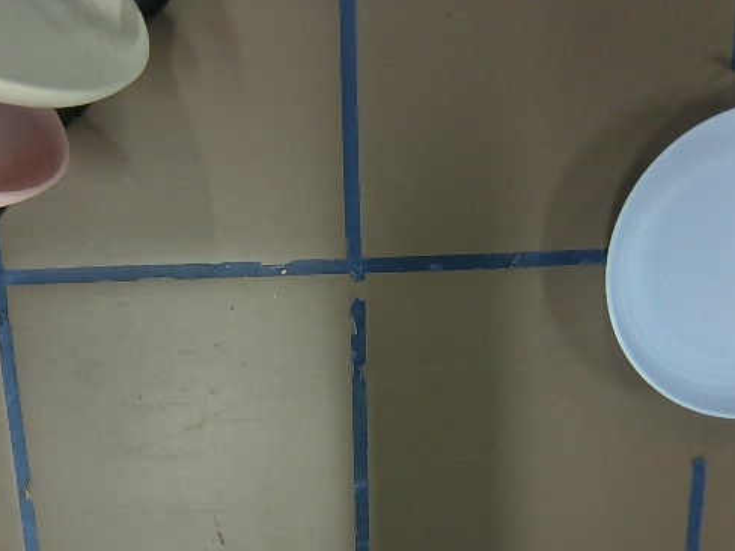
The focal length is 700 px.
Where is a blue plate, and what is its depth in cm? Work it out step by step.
Position in the image: (717, 285)
Opposite edges: (698, 125), (698, 411)
Span in the image = 411 − 125 = 286 px
Real span ≈ 18.3 cm
Depth = focal length × real span / span in the image = 700 × 18.3 / 286 = 44.8 cm
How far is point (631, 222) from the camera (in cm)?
45.2
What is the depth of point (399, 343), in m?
0.479
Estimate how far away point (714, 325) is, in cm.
47.1
